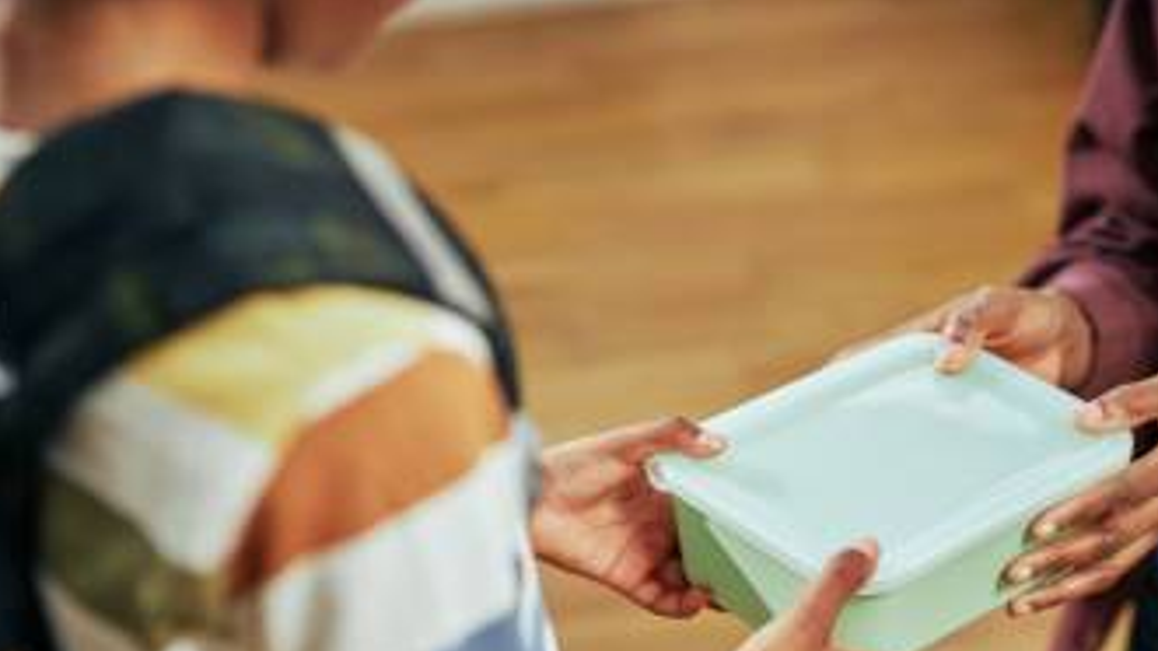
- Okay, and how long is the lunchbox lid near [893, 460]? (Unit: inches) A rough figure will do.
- It comes to about 8 inches.
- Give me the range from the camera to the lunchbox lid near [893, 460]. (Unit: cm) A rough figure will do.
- Approximately 147 centimetres.
